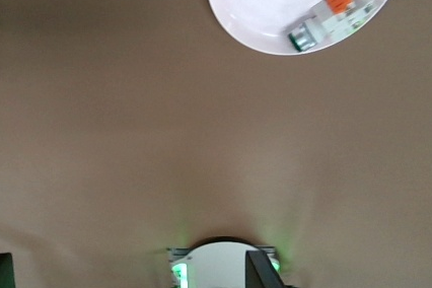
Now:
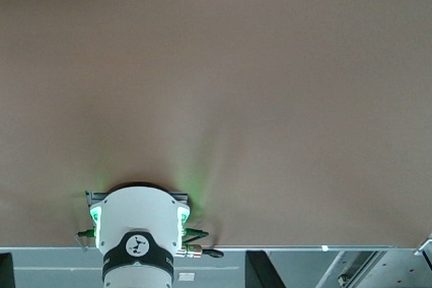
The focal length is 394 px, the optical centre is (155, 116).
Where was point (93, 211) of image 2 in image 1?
[176, 267]
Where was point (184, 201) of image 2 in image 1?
[271, 254]
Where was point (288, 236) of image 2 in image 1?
out of view
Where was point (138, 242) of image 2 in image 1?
out of view
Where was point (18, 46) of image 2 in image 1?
[107, 112]
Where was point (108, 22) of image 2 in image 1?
[197, 84]
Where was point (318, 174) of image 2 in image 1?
[421, 224]
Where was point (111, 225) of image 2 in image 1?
[198, 284]
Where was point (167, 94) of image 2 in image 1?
[256, 150]
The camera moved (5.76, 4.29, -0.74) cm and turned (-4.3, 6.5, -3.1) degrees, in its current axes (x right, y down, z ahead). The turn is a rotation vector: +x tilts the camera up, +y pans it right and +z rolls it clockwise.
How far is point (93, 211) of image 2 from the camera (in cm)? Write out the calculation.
In image 1: (176, 267)
Lens distortion: small
Without the rotation = (176, 267) rotated by (4.3, -6.5, 3.1) degrees = (124, 234)
Parallax in x = 124 − 93 = 31 px
Pixels from centre = 124 − 155 = -31 px
Depth = (focal length × move right − pixels from centre × move ahead) / parallax = (394 × 5.76 − (-31) × (-0.74)) / 31 = (2269.44 − 22.94) / 31 = 2246.5 / 31 = 72.5 cm
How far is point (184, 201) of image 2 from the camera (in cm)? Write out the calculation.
In image 1: (271, 254)
Lens distortion: small
Without the rotation = (271, 254) rotated by (4.3, -6.5, 3.1) degrees = (215, 223)
Parallax in x = 215 − 184 = 31 px
Pixels from centre = 215 − 155 = 60 px
Depth = (focal length × move right − pixels from centre × move ahead) / parallax = (394 × 5.76 − 60 × (-0.74)) / 31 = (2269.44 − (-44.4)) / 31 = 2313.84 / 31 = 74.6 cm
